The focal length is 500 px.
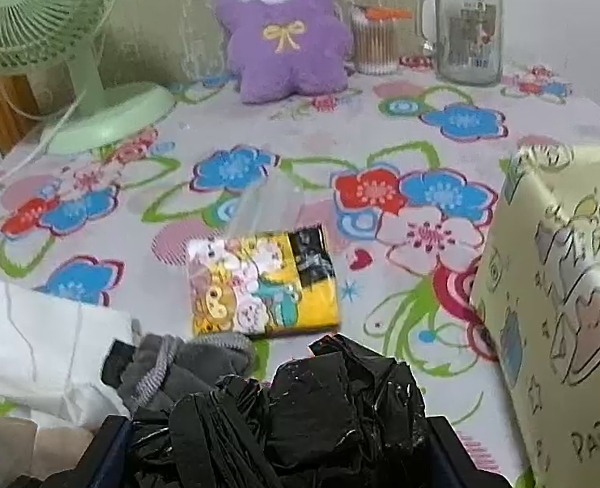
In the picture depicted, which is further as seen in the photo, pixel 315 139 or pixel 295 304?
pixel 315 139

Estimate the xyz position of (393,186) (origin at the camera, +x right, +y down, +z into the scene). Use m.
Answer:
(0.068, -0.043, 0.362)

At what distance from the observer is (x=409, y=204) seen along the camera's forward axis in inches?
13.48

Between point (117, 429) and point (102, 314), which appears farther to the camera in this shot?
point (102, 314)

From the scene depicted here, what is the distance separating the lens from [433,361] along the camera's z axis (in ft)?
0.760

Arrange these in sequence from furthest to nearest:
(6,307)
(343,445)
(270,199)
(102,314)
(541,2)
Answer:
1. (541,2)
2. (270,199)
3. (102,314)
4. (6,307)
5. (343,445)

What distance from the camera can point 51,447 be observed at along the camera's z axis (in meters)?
0.123

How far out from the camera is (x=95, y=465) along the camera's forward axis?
0.086m

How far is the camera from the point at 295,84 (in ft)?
1.729

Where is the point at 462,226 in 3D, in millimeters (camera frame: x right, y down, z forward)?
(106, -13, 316)

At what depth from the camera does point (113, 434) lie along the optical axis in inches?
3.88

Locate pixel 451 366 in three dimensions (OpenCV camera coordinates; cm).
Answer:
(7.4, 5.7, 22.8)

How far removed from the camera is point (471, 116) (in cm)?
45.5

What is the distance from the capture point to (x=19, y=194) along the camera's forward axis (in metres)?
0.447

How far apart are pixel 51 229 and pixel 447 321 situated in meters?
0.316

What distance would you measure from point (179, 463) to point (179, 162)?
37.9cm

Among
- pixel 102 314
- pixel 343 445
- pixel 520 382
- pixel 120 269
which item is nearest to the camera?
pixel 343 445

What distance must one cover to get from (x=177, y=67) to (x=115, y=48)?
0.308 feet

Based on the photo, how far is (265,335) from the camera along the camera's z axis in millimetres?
258

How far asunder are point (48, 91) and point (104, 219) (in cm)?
40.4

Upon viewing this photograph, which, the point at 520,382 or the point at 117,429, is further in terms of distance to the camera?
the point at 520,382

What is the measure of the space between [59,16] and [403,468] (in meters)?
0.471

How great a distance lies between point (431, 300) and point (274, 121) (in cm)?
28.9
